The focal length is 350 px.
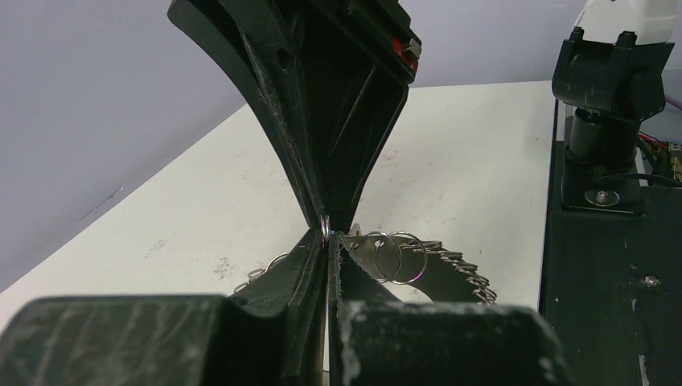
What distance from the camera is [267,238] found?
46.7 cm

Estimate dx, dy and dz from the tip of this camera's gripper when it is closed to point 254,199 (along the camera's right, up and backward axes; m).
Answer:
(-0.129, 0.013, -0.402)

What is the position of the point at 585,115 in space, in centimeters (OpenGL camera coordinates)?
(27.3, 9.1, -38.1)

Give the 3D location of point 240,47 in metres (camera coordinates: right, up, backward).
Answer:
(-0.042, 0.063, -0.145)

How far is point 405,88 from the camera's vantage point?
16.9 centimetres

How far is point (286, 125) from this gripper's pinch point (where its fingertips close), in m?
0.051

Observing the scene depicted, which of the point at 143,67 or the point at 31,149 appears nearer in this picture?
the point at 31,149

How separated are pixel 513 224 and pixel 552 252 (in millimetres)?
50

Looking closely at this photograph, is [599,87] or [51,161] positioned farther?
[51,161]

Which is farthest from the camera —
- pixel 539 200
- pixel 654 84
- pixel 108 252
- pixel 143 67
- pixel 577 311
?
pixel 143 67

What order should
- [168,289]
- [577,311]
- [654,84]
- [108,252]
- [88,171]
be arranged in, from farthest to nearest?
[88,171], [108,252], [168,289], [654,84], [577,311]

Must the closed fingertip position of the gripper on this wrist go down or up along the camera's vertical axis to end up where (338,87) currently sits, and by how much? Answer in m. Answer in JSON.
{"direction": "up", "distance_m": 0.066}

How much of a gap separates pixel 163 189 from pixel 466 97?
0.592 meters

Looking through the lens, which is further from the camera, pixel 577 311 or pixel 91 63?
pixel 91 63

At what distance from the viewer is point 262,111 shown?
0.518 ft

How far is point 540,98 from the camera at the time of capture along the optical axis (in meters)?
0.570

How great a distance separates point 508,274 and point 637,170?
215 mm

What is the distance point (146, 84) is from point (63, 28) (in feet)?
0.530

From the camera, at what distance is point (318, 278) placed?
0.379ft

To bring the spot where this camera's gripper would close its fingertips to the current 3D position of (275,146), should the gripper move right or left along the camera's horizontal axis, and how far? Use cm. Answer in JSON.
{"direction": "left", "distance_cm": 2.5}

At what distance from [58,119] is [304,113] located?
0.662 meters

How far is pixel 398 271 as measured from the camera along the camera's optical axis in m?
0.161

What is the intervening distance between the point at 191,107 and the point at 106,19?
0.760ft

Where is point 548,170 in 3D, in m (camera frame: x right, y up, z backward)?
(0.262, 0.033, -0.431)

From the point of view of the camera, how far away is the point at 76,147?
627mm

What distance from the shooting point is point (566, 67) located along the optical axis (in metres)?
0.355

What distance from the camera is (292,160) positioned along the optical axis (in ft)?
0.514
